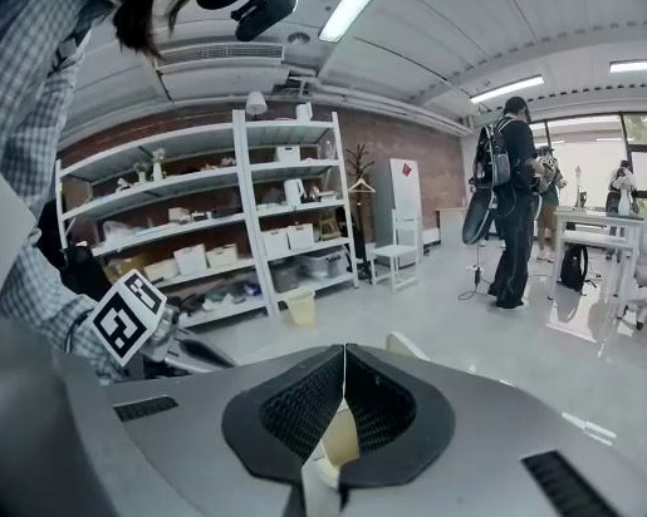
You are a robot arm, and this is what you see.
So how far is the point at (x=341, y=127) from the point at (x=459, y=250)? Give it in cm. 297.1 centimetres
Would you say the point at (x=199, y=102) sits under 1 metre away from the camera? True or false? false
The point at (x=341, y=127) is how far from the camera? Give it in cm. 249.8 centimetres
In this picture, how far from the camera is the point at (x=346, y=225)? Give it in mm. 2294 millimetres
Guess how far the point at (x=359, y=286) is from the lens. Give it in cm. 225.2 centimetres
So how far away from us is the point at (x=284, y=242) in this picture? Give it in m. 1.848 metres
